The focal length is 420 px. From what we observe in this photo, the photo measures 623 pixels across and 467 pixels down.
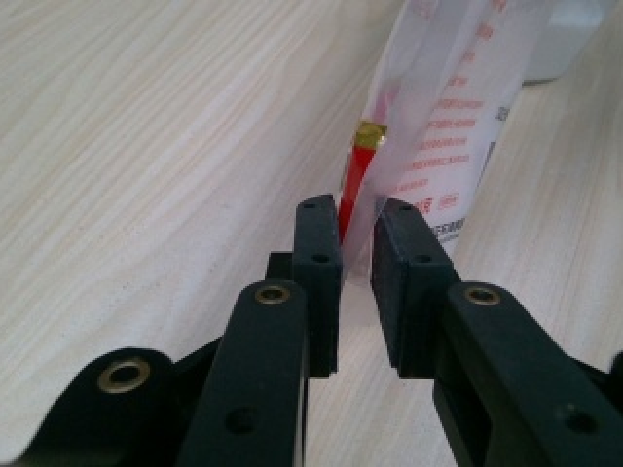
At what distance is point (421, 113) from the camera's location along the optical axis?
0.093 metres

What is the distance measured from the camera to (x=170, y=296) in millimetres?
185

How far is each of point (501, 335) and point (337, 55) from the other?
234 millimetres

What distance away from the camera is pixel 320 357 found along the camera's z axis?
0.279ft

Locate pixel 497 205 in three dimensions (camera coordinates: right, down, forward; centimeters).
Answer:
(9.6, -1.5, 21.5)

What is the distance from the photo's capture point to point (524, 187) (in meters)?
0.221

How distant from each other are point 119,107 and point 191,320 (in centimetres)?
12.9

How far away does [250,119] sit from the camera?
23.3 cm

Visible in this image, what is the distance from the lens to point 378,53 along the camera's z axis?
26.4 cm

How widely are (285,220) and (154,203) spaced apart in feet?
0.207

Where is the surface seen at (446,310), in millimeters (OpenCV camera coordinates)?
(25, 14, 76)

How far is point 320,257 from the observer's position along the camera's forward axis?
86 millimetres

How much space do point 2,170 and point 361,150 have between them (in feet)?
0.639

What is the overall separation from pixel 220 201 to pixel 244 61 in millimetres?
99

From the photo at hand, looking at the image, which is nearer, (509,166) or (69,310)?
(69,310)

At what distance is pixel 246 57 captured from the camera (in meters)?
0.256

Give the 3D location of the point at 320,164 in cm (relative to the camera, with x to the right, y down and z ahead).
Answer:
(0.5, -3.6, 22.1)

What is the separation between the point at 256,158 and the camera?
0.221 metres

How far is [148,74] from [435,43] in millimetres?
204

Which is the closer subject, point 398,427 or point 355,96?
point 398,427

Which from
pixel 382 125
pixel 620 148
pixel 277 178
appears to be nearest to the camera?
pixel 382 125

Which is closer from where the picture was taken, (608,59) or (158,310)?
(158,310)

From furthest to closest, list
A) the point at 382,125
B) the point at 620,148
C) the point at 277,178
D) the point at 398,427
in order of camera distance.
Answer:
1. the point at 620,148
2. the point at 277,178
3. the point at 398,427
4. the point at 382,125
